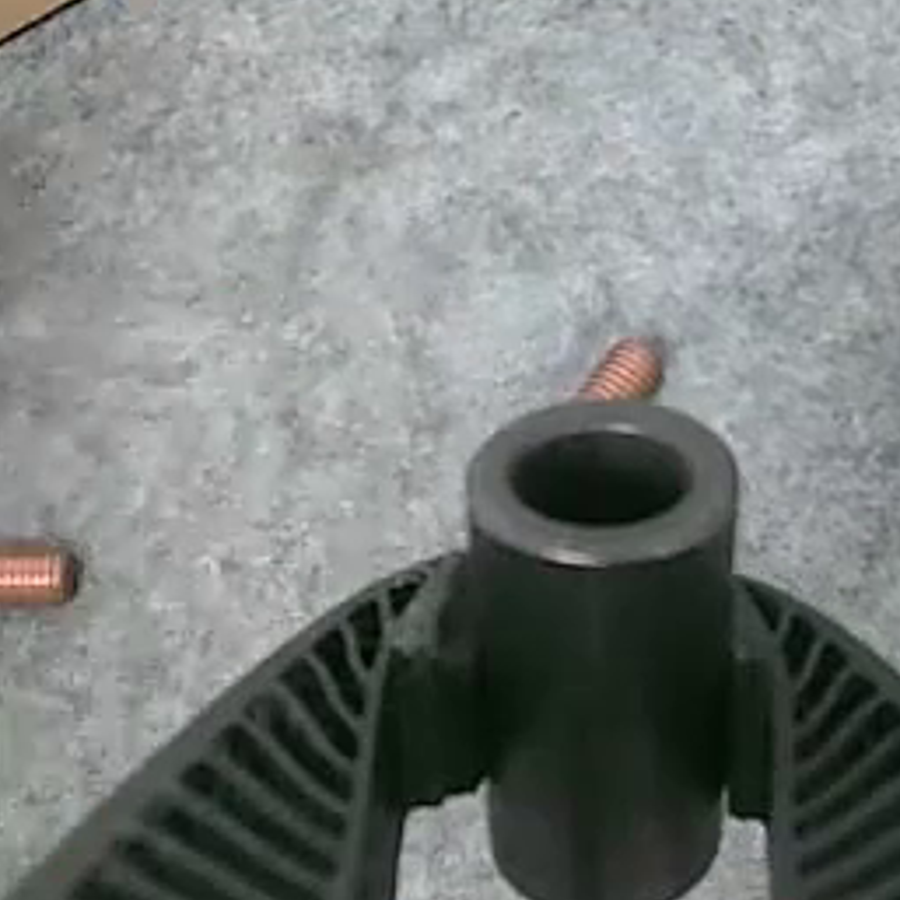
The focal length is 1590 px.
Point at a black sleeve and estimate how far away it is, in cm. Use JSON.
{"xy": [600, 789], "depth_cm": 12.0}
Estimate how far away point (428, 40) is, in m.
0.289
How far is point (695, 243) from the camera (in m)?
0.259
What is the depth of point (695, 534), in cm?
11.2
